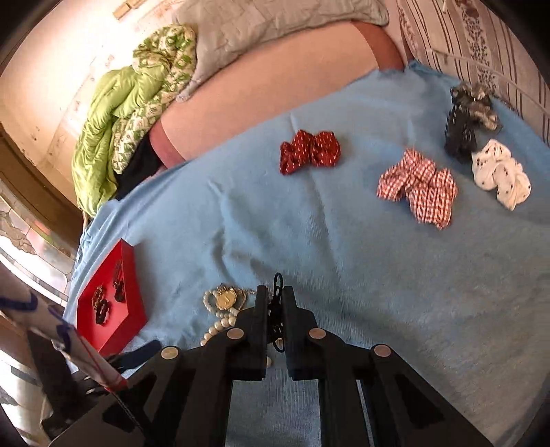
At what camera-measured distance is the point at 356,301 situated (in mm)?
161

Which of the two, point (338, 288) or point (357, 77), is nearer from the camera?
point (338, 288)

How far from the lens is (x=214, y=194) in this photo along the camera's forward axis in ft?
1.177

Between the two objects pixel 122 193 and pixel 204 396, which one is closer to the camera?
pixel 204 396

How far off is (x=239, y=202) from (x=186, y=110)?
39.4 cm

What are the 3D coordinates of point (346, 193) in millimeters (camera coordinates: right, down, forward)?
(87, -51, 230)

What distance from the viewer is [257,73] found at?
1.359 feet

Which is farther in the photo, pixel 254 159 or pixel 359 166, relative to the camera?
pixel 254 159

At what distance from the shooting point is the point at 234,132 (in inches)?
20.26

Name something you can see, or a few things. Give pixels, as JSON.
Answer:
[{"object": "black cord", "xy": [276, 309]}]

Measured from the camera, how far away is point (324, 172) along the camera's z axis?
26.5cm

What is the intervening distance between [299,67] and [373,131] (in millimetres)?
309

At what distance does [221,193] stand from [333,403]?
0.344 metres

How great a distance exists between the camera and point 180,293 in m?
0.261

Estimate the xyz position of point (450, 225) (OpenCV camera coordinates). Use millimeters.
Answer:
(168, -12, 146)

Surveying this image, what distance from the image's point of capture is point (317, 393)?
0.127 m

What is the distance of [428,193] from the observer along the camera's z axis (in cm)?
14.9

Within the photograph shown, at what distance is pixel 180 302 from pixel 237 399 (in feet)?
0.492
